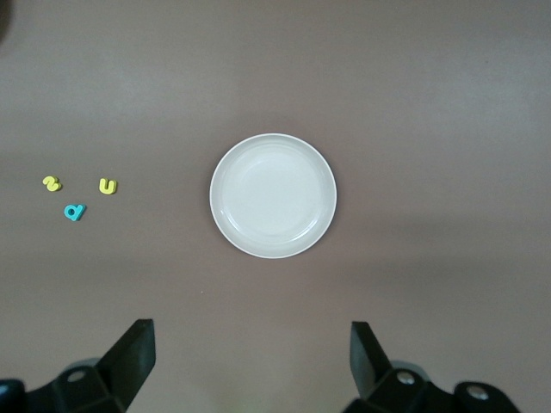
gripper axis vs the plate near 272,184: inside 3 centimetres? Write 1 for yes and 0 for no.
0
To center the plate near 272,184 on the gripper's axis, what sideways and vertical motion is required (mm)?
right by 6 and up by 53
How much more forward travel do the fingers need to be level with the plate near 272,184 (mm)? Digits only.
382
